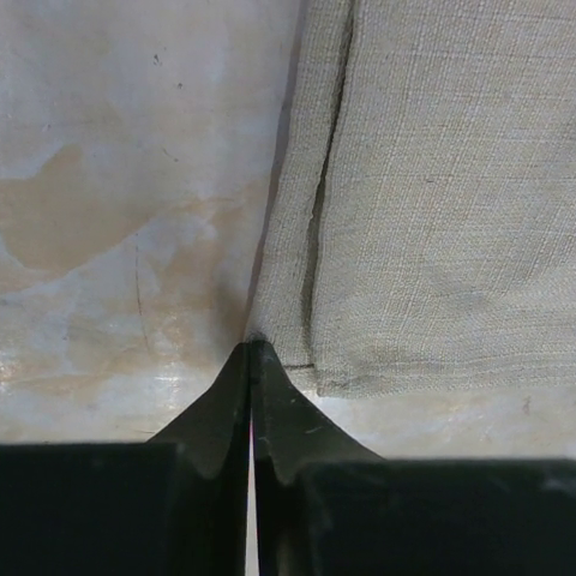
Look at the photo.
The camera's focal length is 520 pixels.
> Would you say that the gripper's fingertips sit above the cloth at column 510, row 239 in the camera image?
no
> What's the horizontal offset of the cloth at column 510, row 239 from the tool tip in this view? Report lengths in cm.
right: 6.9
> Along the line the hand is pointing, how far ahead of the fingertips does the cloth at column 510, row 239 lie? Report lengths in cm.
1.7
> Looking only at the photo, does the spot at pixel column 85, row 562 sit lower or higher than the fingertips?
lower
